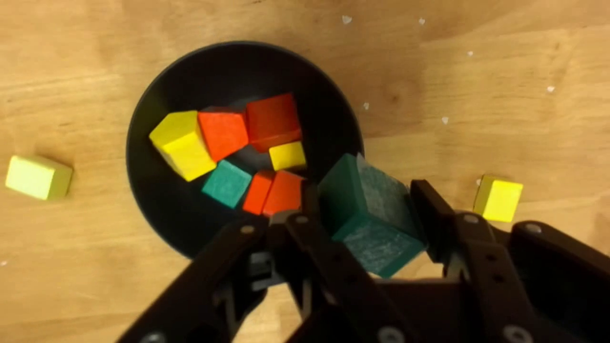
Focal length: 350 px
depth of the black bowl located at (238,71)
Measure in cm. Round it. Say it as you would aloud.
twenty-seven centimetres
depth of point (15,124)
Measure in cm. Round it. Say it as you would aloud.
thirty centimetres
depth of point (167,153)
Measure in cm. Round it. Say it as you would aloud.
twenty-six centimetres
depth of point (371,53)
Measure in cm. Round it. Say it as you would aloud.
thirty centimetres
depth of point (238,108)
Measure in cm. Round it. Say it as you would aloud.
thirty centimetres
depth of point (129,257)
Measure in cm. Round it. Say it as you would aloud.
thirty-four centimetres
